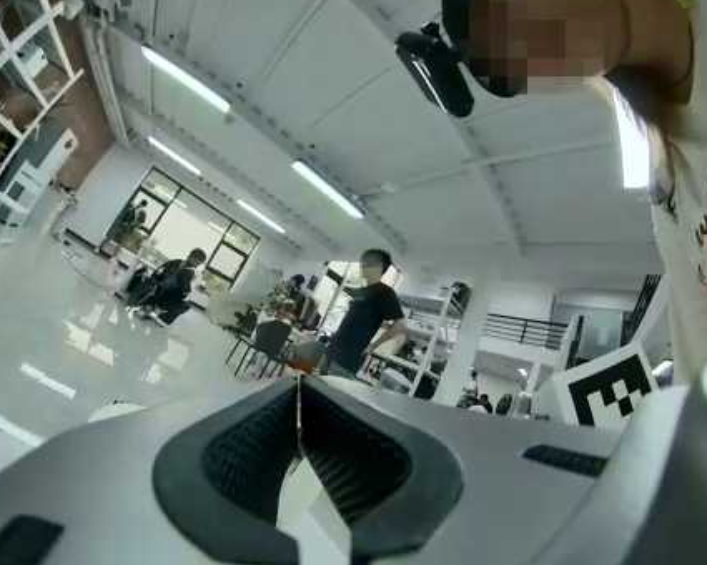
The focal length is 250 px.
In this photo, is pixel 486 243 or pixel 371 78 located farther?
pixel 486 243

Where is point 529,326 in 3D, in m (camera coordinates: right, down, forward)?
(5.569, 1.469, 7.558)

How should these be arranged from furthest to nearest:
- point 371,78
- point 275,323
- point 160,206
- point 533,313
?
1. point 533,313
2. point 160,206
3. point 275,323
4. point 371,78

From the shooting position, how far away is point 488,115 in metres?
1.747

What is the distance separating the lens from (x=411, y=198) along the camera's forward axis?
10.502 feet

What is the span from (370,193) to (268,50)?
2.139m

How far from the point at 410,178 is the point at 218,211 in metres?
4.025

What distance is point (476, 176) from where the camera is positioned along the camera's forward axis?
2155mm

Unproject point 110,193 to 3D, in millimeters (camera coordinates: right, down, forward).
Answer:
(-4935, -1744, 3516)

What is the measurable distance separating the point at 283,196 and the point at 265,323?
284.5 centimetres

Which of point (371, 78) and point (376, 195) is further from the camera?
point (376, 195)

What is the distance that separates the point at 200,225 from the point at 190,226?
0.702 feet

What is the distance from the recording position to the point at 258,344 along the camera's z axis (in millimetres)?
2662

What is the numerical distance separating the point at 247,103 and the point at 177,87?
1271 millimetres

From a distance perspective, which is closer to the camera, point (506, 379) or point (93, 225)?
point (93, 225)

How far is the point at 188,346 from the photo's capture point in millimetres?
2680

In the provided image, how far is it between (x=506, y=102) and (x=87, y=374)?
3.436 metres

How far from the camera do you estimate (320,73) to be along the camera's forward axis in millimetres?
1845

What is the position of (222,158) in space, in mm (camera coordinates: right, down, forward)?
(-2369, -2284, 3888)

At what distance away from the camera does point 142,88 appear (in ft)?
7.952

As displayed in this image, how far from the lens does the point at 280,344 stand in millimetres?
2836

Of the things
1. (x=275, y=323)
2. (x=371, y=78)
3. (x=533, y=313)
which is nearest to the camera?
(x=371, y=78)

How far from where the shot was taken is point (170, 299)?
2585 mm
